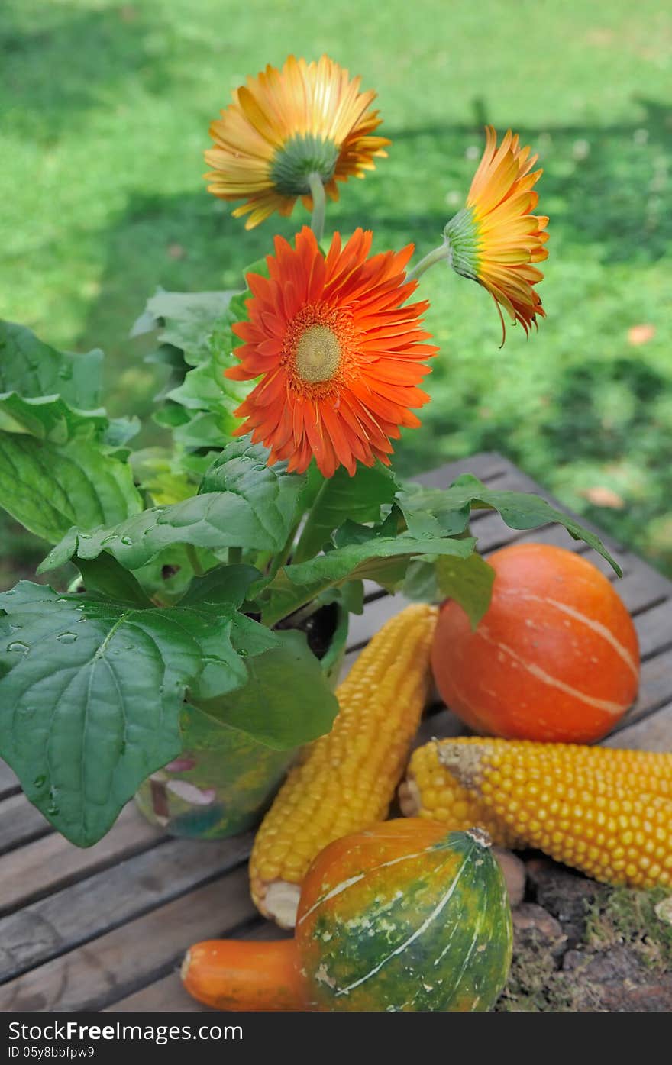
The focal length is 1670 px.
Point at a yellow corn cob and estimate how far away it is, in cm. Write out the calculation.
Pixel: (345, 760)
Edges: (262, 911), (434, 607)
Span in pixels = sqrt((434 - 262)**2 + (911 - 607)**2) = 349 px
Physical span ~ 16.0 cm
Depth = focal length * physical span / span in pixels = 1670 * 16.0 / 349 = 76.6 cm
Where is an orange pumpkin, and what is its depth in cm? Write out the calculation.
Pixel: (539, 650)
Edges: (441, 692), (628, 616)
Span in pixels = sqrt((628 - 441)**2 + (692 - 616)**2) = 202 px
Physical span ~ 9.6 cm
Depth = focal length * physical span / span in pixels = 1670 * 9.6 / 202 = 79.4 cm
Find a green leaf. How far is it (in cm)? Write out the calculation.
Pixel: (204, 517)
Edges: (40, 568), (302, 482)
Span in pixels = sqrt((302 - 40)**2 + (568 - 482)**2) = 276 px
Physical span ~ 10.3 cm
Depth = focal length * physical span / span in pixels = 1670 * 10.3 / 276 = 62.3 cm
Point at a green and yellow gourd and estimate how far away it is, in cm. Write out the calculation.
Pixel: (404, 922)
Edges: (297, 935), (508, 908)
Span in pixels = sqrt((508 - 297)**2 + (935 - 908)**2) = 213 px
Physical span ~ 8.6 cm
Depth = focal length * physical span / span in pixels = 1670 * 8.6 / 213 = 67.4 cm
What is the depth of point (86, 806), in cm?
58.1
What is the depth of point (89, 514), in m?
0.73
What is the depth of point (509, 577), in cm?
80.7
